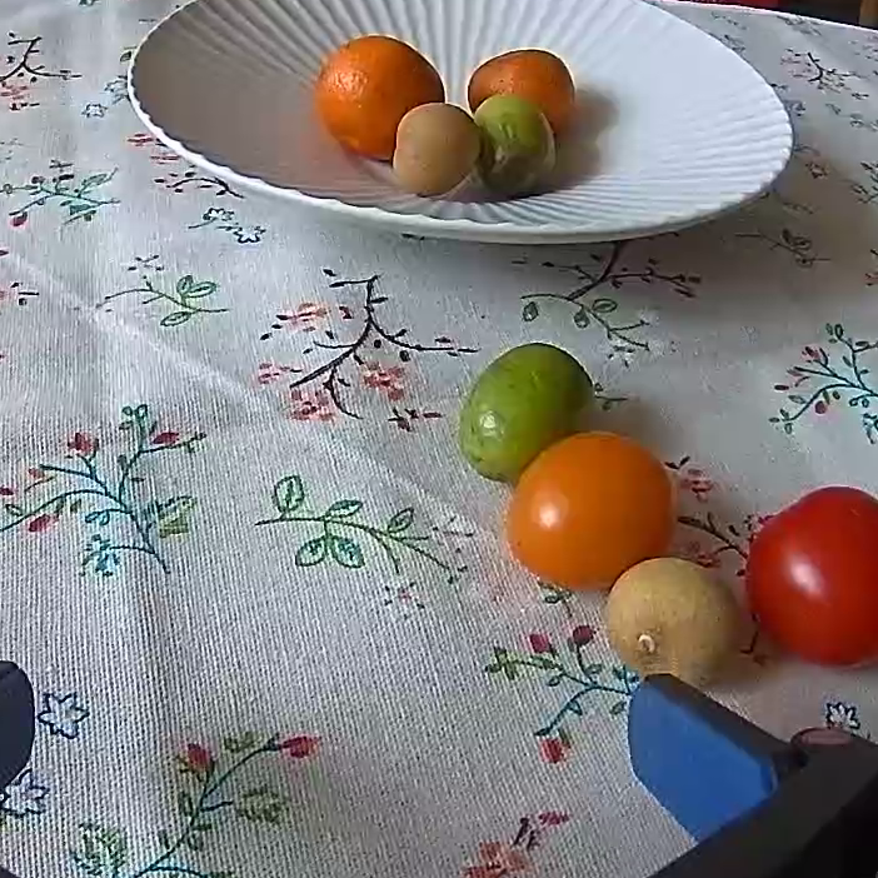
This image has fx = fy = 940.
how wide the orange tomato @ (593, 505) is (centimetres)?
3.5 cm
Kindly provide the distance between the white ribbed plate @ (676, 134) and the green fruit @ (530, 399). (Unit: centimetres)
14.1 cm
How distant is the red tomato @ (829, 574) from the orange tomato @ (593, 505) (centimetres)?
4.9 cm
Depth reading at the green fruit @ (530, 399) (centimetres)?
19.4 cm
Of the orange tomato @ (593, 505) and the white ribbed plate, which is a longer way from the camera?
the white ribbed plate
